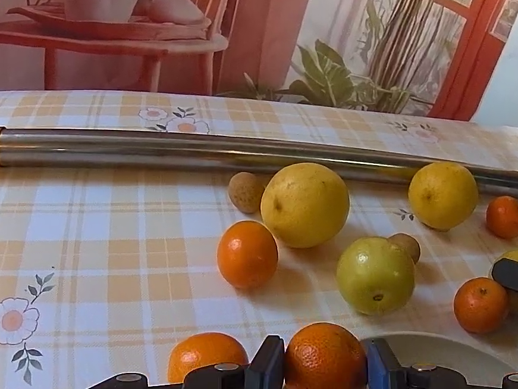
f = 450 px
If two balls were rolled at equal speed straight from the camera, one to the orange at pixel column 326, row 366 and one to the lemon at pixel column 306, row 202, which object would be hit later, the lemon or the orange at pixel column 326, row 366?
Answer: the lemon
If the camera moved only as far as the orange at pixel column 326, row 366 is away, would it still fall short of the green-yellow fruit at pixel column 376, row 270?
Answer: yes
